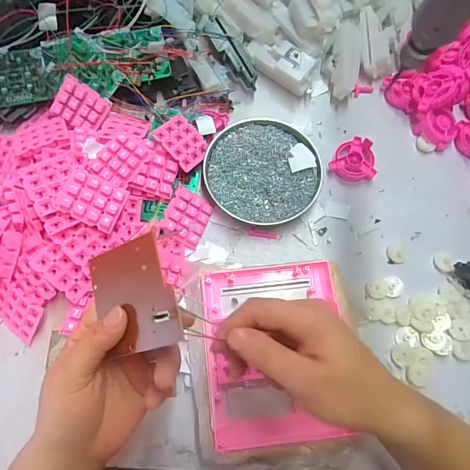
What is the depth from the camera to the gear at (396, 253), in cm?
42.1
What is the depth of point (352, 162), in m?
0.44
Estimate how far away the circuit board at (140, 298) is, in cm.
24.3
